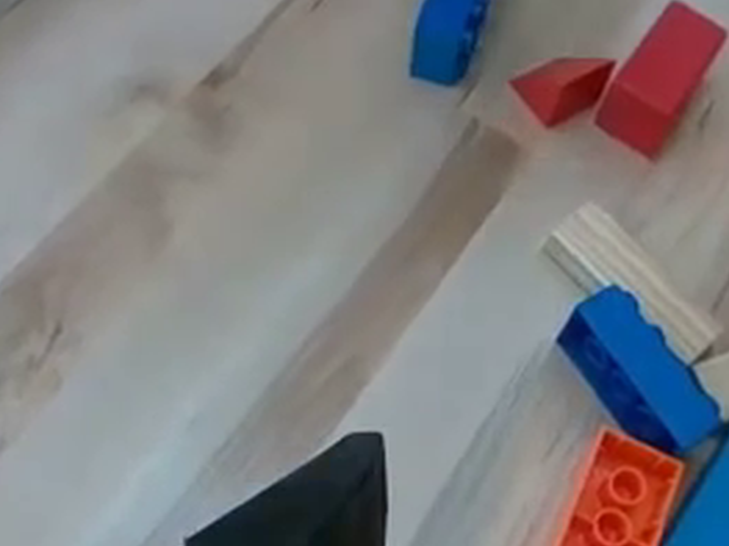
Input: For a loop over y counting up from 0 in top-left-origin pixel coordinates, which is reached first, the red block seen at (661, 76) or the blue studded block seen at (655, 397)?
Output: the red block
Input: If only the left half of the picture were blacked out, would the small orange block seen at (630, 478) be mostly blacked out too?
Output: no
